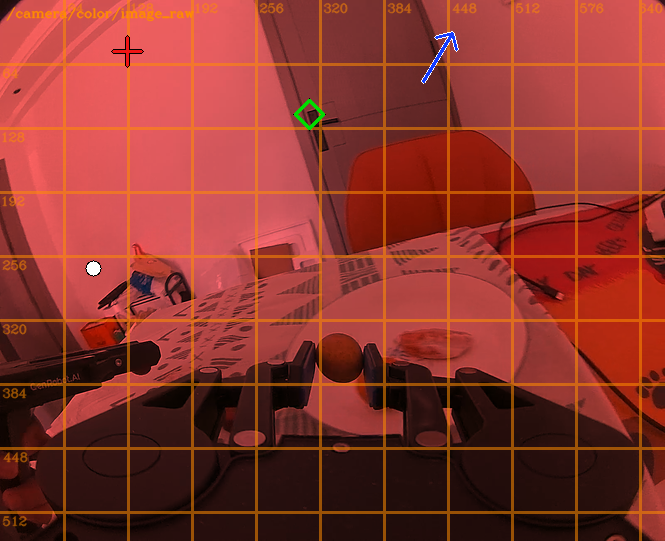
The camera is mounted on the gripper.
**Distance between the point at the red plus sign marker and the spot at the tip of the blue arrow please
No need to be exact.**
75 inches

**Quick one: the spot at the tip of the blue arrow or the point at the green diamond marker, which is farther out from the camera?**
The point at the green diamond marker

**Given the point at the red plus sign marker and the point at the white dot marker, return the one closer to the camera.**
The point at the red plus sign marker

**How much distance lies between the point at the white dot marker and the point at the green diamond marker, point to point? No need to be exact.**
76 inches

